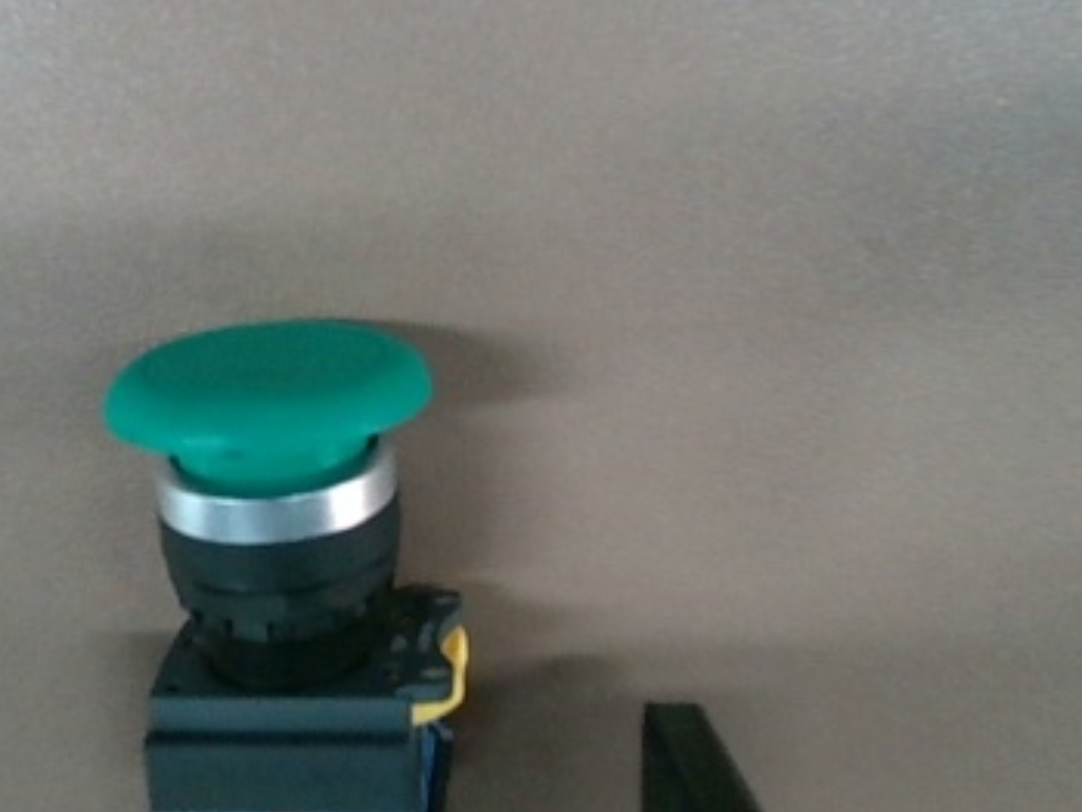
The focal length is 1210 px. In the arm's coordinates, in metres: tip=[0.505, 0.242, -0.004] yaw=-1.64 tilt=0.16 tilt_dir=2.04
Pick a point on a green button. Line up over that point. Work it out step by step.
Green button: pixel (277, 612)
Going straight down, the gripper lands at: (300, 736)
Offset right in the picture ≈ 0.002 m
Offset up in the picture ≈ 0.027 m
Picture right, in the arm's axes = (cos(yaw), sin(yaw)) = (cos(-1.64), sin(-1.64)) = (-0.069, -0.998)
Picture up, in the arm's axes = (-sin(yaw), cos(yaw)) = (0.998, -0.069)
Move = offset right × picture right + offset up × picture up = 0.002 × (-0.069, -0.998) + 0.027 × (0.998, -0.069) = (0.027, -0.004) m
Goal = tip + move = (0.505, 0.242) + (0.027, -0.004) = (0.532, 0.238) m
Length of the move = √(0.027² + (-0.004)²) = 0.027 m
Lined up already (within 0.02 m)? 0.027 ≥ 0.02, so no
